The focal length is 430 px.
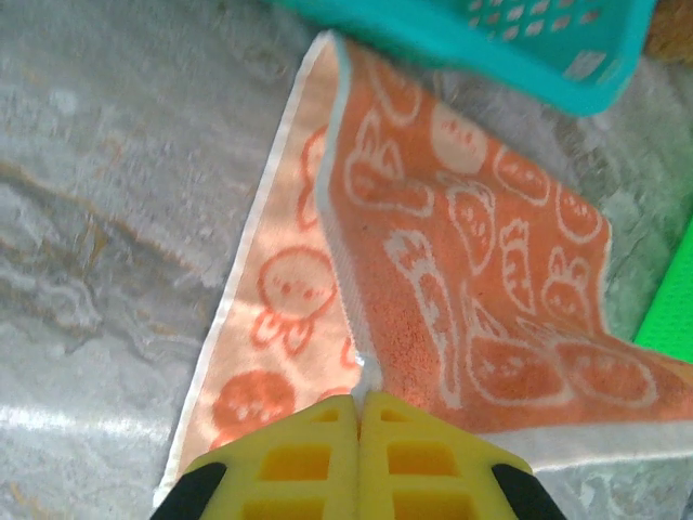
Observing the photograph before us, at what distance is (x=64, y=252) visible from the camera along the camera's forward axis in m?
0.195

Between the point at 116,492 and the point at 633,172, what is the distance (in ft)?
1.473

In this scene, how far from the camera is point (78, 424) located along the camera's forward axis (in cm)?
21.1

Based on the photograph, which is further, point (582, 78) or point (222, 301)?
point (222, 301)

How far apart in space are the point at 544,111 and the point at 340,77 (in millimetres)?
170

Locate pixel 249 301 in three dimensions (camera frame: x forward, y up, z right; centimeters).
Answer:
(23.8, -2.3, -5.7)

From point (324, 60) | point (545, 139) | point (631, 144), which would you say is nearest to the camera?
point (324, 60)

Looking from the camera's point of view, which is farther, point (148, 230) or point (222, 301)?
point (222, 301)

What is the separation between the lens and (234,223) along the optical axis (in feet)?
0.745

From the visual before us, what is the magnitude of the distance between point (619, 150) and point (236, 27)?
32.1cm

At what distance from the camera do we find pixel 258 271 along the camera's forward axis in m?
0.237

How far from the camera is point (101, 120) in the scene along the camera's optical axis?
19.2 centimetres

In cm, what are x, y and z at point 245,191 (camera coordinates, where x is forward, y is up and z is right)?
(22.7, 3.7, -5.7)

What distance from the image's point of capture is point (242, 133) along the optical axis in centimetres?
22.0

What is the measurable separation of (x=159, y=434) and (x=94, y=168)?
14.3cm

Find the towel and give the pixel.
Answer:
[476,293]

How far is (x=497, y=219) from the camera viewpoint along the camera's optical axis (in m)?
0.279

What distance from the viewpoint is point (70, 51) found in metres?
0.183
